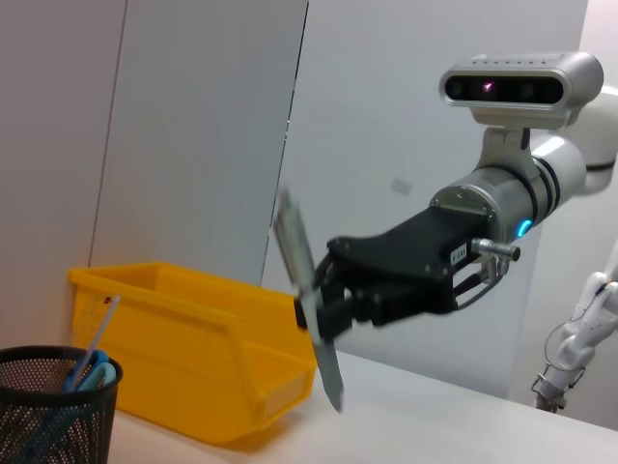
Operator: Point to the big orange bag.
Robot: I can't find the big orange bag in this picture.
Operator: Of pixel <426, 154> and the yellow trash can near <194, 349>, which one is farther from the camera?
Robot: pixel <426, 154>
